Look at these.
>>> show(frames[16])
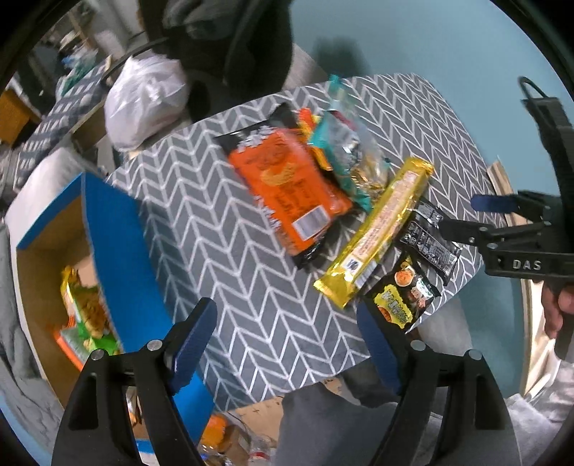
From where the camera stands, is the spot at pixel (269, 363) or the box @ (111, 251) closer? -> the box @ (111, 251)
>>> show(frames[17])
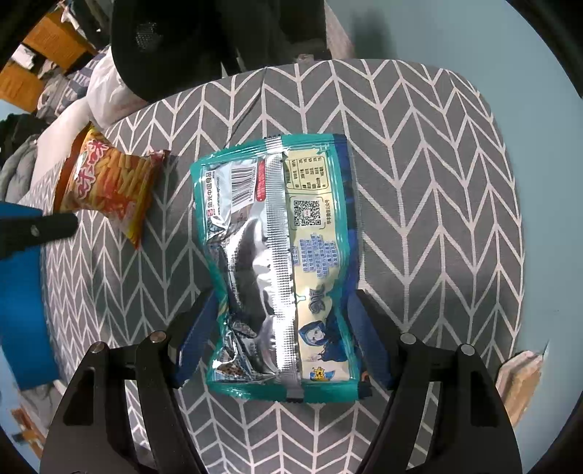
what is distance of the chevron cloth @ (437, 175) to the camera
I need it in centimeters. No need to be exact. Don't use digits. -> thirteen centimetres
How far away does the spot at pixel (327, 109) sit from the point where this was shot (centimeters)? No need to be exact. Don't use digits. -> fifteen centimetres
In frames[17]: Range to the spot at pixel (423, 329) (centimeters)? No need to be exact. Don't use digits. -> thirteen centimetres
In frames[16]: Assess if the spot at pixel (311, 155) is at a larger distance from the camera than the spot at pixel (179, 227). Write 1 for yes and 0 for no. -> 0
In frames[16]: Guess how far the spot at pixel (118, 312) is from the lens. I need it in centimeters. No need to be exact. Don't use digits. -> fourteen centimetres
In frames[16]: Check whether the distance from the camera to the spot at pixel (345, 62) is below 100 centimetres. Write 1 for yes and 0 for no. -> 1
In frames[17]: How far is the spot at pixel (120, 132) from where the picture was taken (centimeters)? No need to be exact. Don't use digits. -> twenty centimetres
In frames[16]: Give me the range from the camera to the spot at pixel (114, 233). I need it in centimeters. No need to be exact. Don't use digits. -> seventeen centimetres
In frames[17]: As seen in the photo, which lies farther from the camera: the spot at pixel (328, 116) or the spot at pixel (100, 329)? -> the spot at pixel (100, 329)
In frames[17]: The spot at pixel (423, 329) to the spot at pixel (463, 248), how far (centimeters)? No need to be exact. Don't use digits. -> seven centimetres
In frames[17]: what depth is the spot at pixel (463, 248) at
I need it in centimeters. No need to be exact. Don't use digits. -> thirteen centimetres
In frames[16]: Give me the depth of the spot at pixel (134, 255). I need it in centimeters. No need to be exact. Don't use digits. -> twenty centimetres
